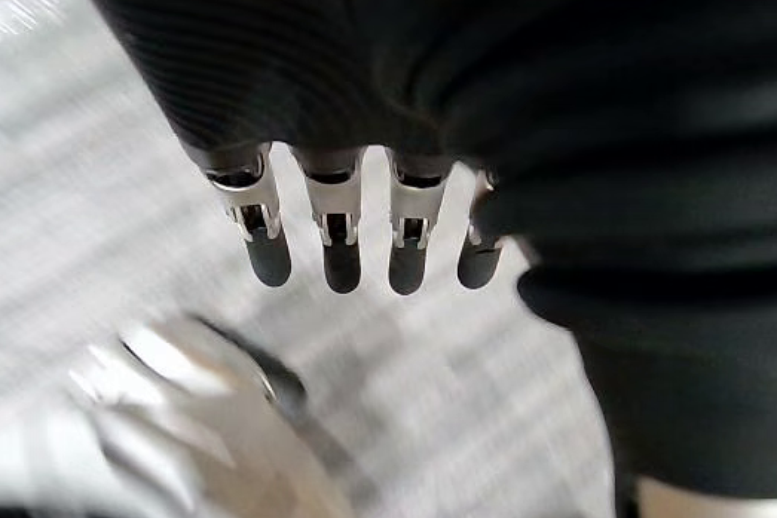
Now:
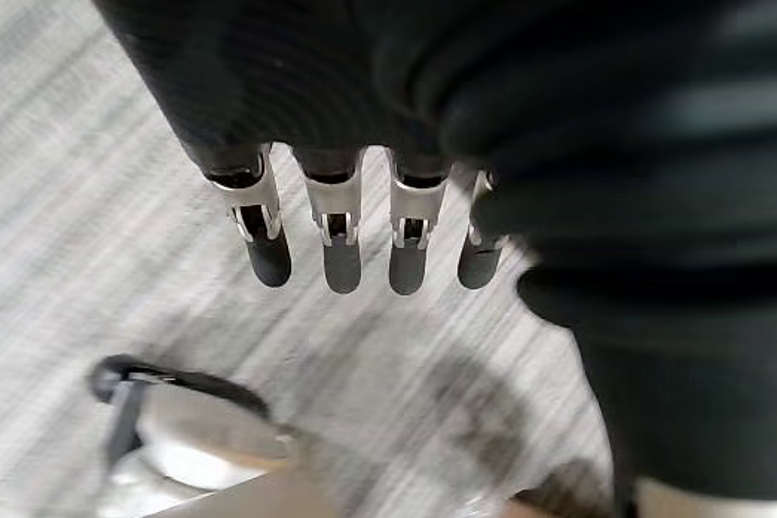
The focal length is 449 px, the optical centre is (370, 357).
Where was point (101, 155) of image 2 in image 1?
hidden
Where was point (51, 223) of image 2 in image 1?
[177, 227]
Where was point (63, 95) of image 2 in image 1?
hidden
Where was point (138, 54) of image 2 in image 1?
on the gripper
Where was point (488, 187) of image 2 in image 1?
on the gripper
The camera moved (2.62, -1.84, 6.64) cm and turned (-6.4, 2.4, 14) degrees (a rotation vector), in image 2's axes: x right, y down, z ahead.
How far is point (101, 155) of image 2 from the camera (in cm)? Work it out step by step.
In image 1: hidden, so can't triangulate
Depth by eye ≈ 46.6 cm
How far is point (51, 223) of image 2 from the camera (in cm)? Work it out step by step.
In image 1: (177, 227)
Lens distortion: small
Corrected for the turn = (177, 227) rotated by (6.4, -2.4, -14) degrees = (114, 224)
Disparity in x = 114 - 51 = 63 px
Pixels from centre = 114 - 370 = -256 px
Depth = (focal length · move right - pixels from centre · move ahead) / disparity = (449 · 2.62 - (-256) · 6.64) / 63 = (1176.38 - (-1699.84)) / 63 = 2876.22 / 63 = 45.7 cm
